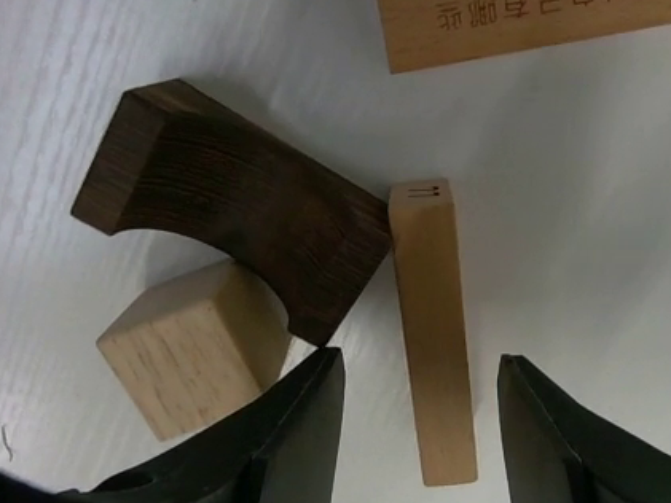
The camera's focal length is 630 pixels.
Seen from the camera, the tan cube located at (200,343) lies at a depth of 5.4 in.
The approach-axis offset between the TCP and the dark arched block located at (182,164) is 0.9 in.
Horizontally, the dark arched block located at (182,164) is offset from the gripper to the left.
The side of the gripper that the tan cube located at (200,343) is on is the left.
